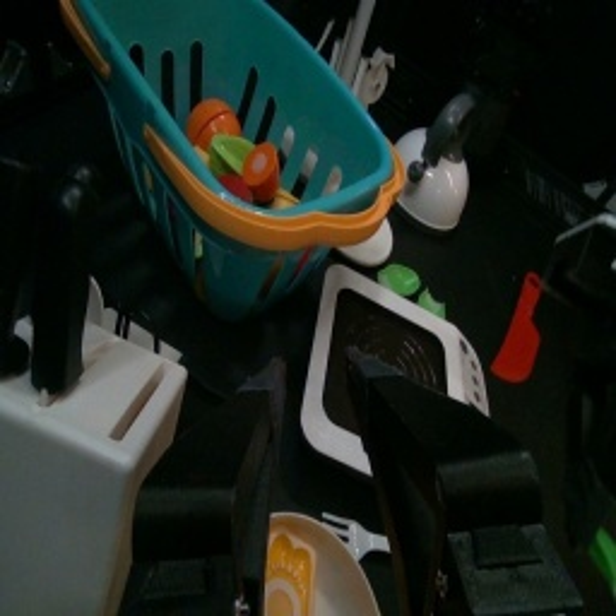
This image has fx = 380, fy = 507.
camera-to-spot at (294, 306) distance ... 35.8 centimetres.
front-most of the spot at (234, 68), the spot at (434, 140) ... The spot at (234, 68).
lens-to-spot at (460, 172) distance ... 50.0 centimetres.
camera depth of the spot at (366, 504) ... 28.9 centimetres.
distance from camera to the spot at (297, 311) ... 35.7 centimetres.
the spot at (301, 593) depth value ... 23.0 centimetres.
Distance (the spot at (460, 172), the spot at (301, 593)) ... 43.3 centimetres.
